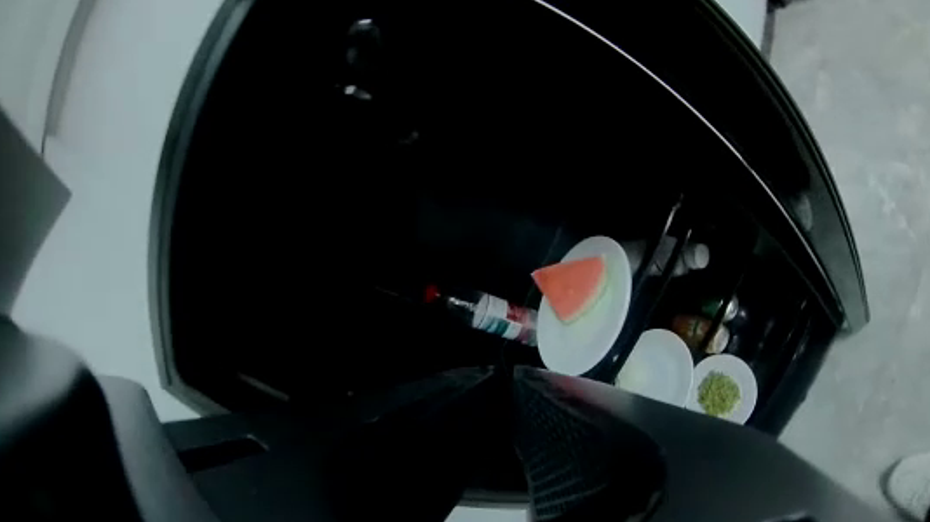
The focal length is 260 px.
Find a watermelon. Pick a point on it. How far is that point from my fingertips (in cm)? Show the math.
Where the fingertips would meet: at (485, 361), depth ≈ 10.7 cm
Watermelon: at (572, 287), depth ≈ 23.5 cm
Forward = object depth - fingertip depth = 23.5 - 10.7 = 12.8 cm
Right of the fingertips ≈ 7.2 cm
Down from the fingertips ≈ -0.7 cm
Straight-line distance = √(forward² + right² + down²) = √(12.8² + 7.2² + (-0.7)²) = 14.7 cm
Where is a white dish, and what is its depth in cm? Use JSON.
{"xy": [591, 331], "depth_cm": 23.0}
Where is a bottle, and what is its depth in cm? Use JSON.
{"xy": [486, 312], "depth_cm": 41.6}
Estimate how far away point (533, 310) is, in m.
0.46
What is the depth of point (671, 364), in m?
0.33
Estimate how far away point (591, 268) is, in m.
0.23
